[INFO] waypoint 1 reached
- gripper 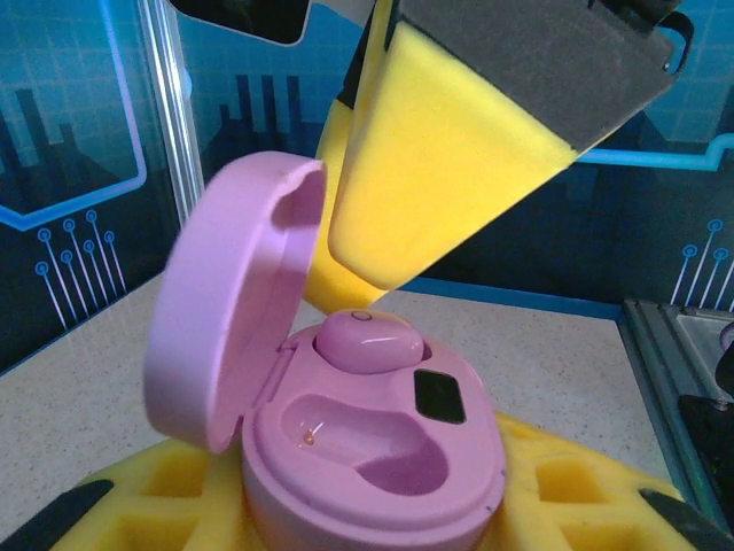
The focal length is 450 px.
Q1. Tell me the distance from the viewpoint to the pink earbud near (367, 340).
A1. 81 millimetres

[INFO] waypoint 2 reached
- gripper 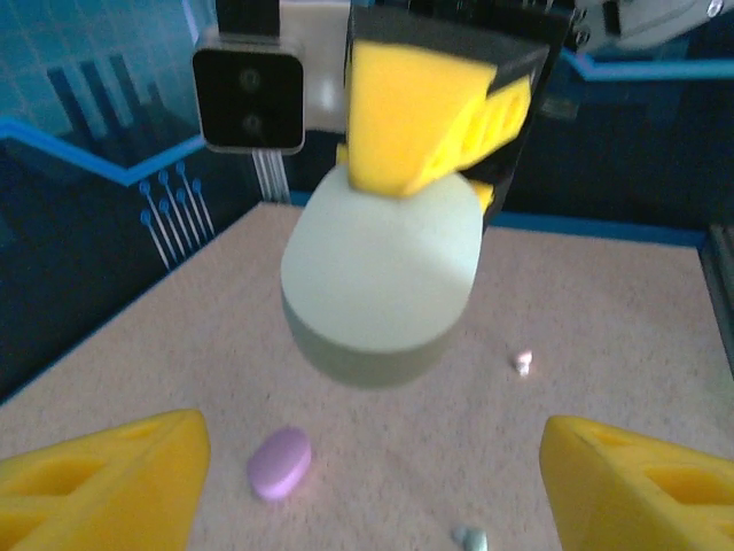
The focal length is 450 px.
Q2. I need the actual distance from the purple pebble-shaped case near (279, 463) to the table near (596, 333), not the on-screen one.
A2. 351 millimetres

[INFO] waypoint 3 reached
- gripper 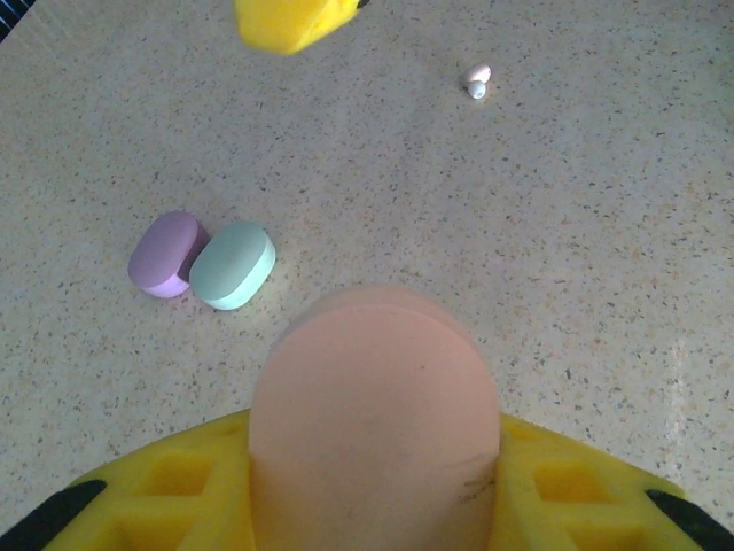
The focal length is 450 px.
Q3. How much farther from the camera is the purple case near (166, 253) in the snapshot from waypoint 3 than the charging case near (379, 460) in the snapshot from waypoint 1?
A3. 224 millimetres

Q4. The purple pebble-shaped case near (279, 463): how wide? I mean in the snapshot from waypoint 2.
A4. 60 millimetres

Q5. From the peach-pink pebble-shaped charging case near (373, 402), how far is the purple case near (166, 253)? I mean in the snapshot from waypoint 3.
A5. 262 millimetres

